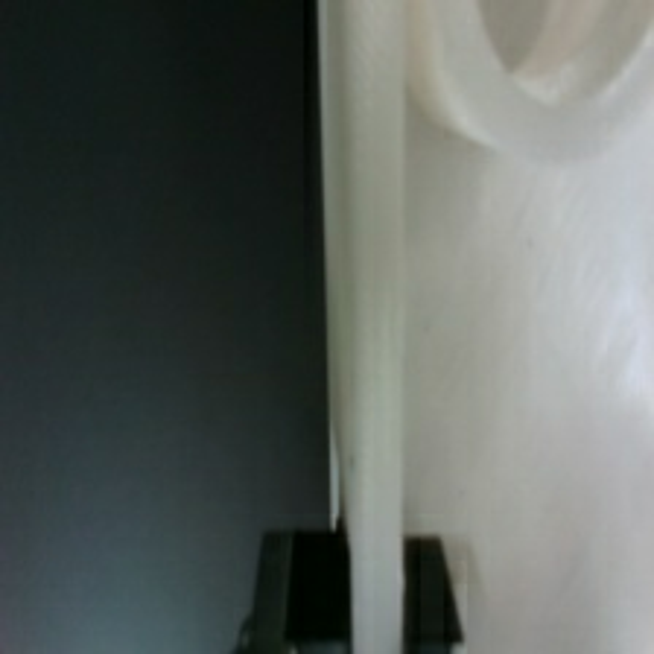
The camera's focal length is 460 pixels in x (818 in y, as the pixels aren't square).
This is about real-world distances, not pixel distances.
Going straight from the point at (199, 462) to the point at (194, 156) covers 1.9 in.
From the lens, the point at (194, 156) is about 4.5 in away.
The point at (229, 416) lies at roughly 5.1 in from the camera.
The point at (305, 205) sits 4.7 in from the camera.
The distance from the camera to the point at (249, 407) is 5.1 in.
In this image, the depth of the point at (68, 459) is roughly 5.1 in.
